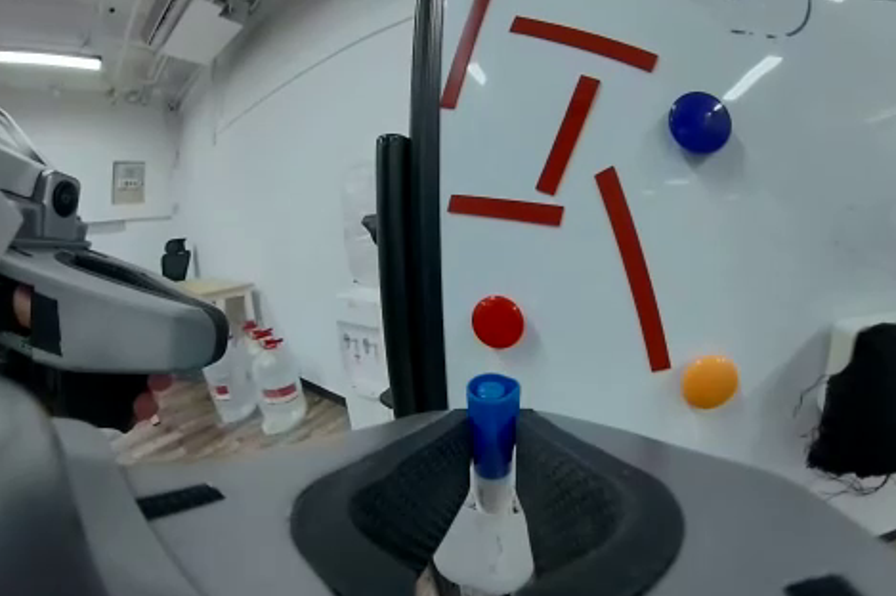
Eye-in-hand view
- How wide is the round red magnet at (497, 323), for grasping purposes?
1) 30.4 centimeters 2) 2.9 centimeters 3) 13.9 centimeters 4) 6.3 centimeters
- 2)
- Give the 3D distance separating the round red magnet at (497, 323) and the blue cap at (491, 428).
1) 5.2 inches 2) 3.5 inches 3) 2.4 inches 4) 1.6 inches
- 3)
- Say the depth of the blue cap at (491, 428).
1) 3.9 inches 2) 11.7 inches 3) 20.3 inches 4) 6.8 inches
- 1)
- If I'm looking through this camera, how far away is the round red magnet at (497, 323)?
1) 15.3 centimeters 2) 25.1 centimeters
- 1)
